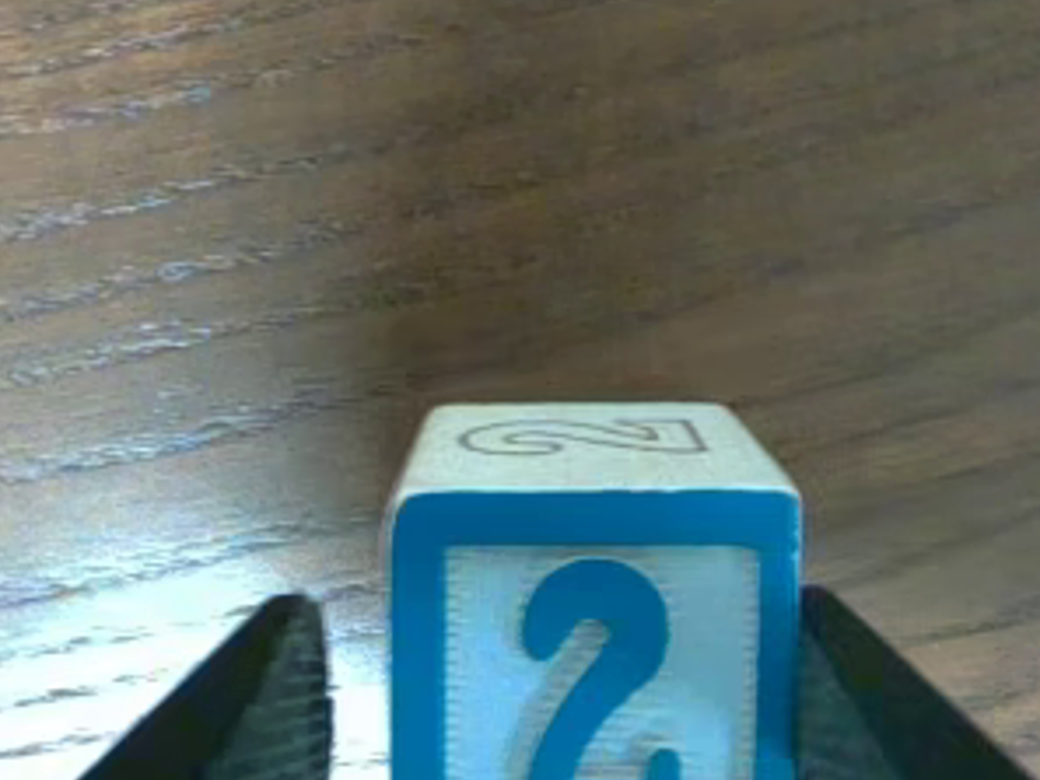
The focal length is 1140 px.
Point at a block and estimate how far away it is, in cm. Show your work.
Pixel: (597, 519)
Edge pixels: (390, 636), (796, 636)
Size in the image = 796 - 390 = 406 px
True size ~ 2.9 cm
Distance = focal length * true size / size in the image = 1140 * 2.9 / 406 = 8.1 cm
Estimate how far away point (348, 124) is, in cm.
10.9
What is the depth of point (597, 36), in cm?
10.9
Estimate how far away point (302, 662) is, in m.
0.088
